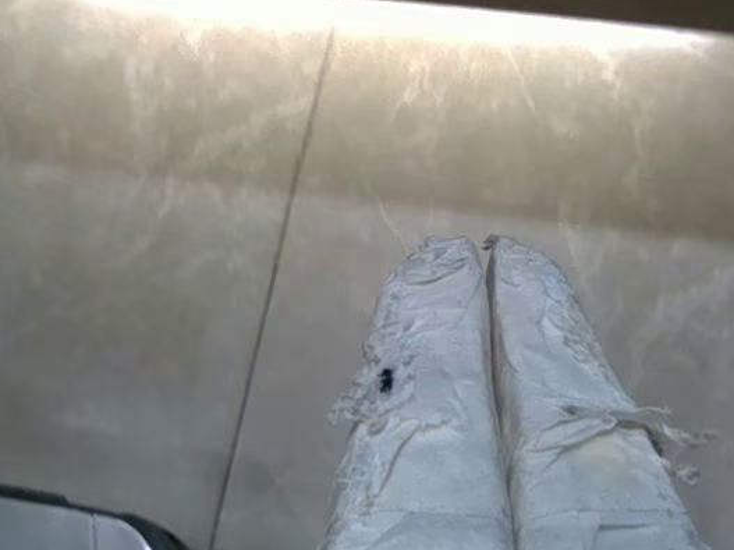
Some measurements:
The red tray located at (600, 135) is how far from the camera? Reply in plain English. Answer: There isn't a red tray in this view.
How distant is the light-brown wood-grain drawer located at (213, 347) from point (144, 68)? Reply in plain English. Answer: I can't spot any light-brown wood-grain drawer.
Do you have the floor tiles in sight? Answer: Yes
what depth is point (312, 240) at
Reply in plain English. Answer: The camera sees point (312, 240) at a depth of 841 mm.
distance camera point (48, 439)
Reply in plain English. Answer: Point (48, 439) is at a depth of 798 mm.
